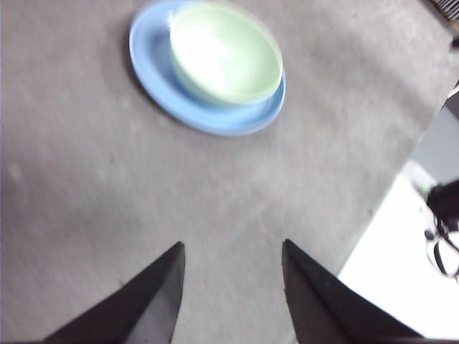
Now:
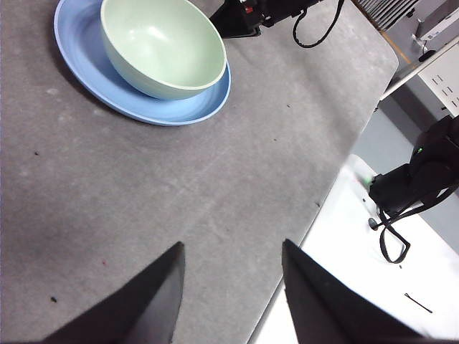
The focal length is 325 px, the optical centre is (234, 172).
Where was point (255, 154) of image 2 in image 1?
[307, 160]
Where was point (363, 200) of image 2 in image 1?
[421, 210]
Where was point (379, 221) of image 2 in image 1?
[435, 233]
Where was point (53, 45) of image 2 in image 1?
[127, 60]
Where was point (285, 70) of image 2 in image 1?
[341, 75]
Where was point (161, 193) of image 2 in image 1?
[217, 196]
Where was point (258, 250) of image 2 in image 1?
hidden
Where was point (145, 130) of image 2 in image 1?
[204, 136]
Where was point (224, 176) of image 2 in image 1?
[276, 181]
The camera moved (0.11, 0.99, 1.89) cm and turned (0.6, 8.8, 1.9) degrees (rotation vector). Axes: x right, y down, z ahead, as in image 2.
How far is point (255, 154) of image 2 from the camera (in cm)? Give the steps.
In image 1: (307, 160)
Lens distortion: small
Without the rotation = (307, 160) rotated by (-0.6, -8.8, -1.9) degrees = (256, 162)
Disparity in y = 162 - 154 = 8 px, too small to triangulate
Estimated depth ~ 42.3 cm
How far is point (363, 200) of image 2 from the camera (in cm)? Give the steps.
In image 1: (421, 210)
Lens distortion: small
Without the rotation = (421, 210) rotated by (-0.6, -8.8, -1.9) degrees = (361, 206)
Disparity in y = 206 - 200 = 6 px, too small to triangulate
Estimated depth ~ 50.5 cm
